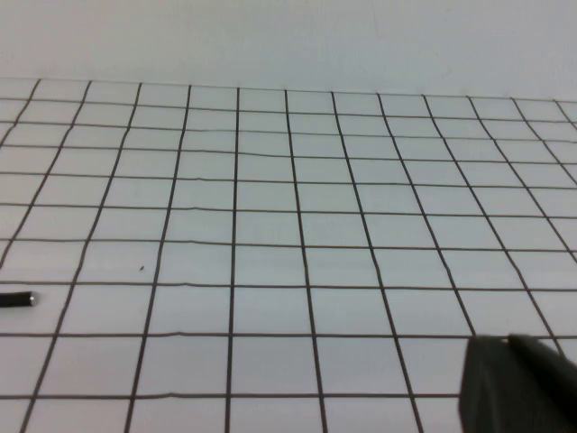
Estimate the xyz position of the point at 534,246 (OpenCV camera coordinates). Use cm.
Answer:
(20.9, 1.5, 46.5)

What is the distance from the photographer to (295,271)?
41.2 centimetres

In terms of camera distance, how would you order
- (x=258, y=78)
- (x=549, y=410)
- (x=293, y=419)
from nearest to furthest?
1. (x=549, y=410)
2. (x=293, y=419)
3. (x=258, y=78)

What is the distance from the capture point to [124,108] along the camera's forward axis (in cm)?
57.3

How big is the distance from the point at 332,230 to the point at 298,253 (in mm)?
42

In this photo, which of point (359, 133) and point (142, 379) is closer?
point (142, 379)

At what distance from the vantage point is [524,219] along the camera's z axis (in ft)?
1.62

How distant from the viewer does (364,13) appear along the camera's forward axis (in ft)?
1.94

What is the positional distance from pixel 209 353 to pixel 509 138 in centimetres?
43.2

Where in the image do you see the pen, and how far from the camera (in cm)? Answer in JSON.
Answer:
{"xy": [16, 299], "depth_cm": 36.4}

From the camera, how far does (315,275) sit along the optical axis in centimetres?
41.1

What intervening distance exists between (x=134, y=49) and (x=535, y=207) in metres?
0.44

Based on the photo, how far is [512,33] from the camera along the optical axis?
0.61 meters

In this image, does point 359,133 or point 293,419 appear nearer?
point 293,419

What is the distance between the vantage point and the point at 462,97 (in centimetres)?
67.2

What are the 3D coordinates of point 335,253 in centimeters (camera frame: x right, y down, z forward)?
(3.9, 2.0, 43.2)

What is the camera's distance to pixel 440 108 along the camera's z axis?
64.6 centimetres

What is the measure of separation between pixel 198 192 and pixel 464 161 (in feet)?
0.90
